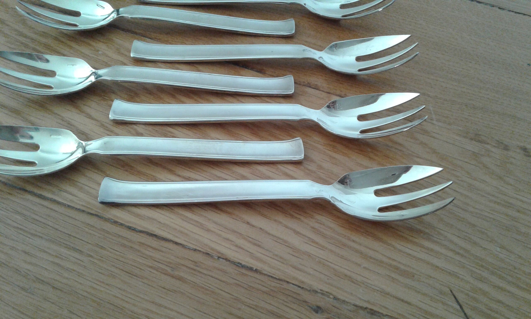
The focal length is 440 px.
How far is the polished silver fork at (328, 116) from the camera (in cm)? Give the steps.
Edge pixels: (108, 116), (424, 106)
Actual size ~ 15.8 cm
Size in pixels = sqrt((424 - 108)**2 + (116 - 106)**2) = 316 px
Distance from the camera = focal length * actual size / size in pixels = 440 * 15.8 / 316 = 22.0 cm
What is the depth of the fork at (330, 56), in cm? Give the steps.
Edge pixels: (143, 59), (417, 54)
Actual size ~ 15.2 cm
Size in pixels = sqrt((417 - 143)**2 + (59 - 54)**2) = 274 px
Distance from the camera = focal length * actual size / size in pixels = 440 * 15.2 / 274 = 24.4 cm
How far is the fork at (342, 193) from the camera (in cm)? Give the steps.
Edge pixels: (99, 199), (453, 199)
Actual size ~ 15.9 cm
Size in pixels = 453 - 99 = 354 px
Distance from the camera = focal length * actual size / size in pixels = 440 * 15.9 / 354 = 19.8 cm
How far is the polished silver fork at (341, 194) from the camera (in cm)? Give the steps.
Edge pixels: (98, 199), (454, 199)
Actual size ~ 16.0 cm
Size in pixels = 454 - 98 = 356 px
Distance from the camera = focal length * actual size / size in pixels = 440 * 16.0 / 356 = 19.8 cm
